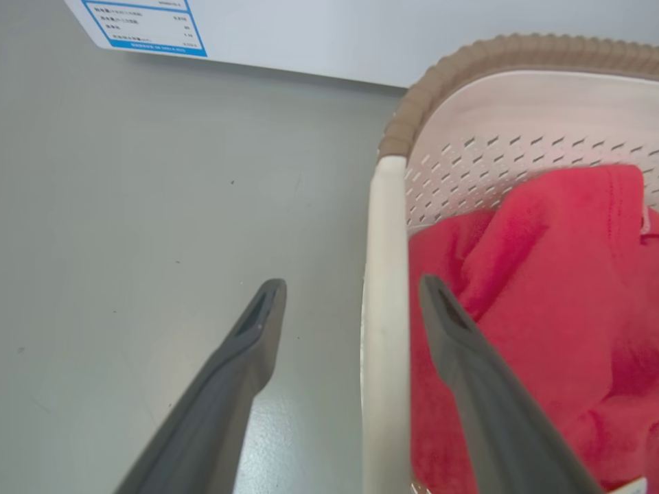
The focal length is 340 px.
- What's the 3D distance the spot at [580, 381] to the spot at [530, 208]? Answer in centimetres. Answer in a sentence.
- Going straight from the spot at [580, 381] to the spot at [530, 208] covers 8.8 centimetres.
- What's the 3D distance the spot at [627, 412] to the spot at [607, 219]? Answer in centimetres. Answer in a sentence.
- Going straight from the spot at [627, 412] to the spot at [607, 219] covers 9.6 centimetres.
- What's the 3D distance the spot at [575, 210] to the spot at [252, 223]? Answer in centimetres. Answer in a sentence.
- Going straight from the spot at [575, 210] to the spot at [252, 223] covers 19.4 centimetres.
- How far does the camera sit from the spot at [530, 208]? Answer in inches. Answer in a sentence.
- In this image, the depth of the spot at [530, 208] is roughly 6.8 inches.
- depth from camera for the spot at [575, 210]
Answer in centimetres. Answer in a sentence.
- The range from the camera to the spot at [575, 210] is 16.6 centimetres.
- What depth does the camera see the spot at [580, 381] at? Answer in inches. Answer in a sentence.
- The z-distance from the camera to the spot at [580, 381] is 5.5 inches.
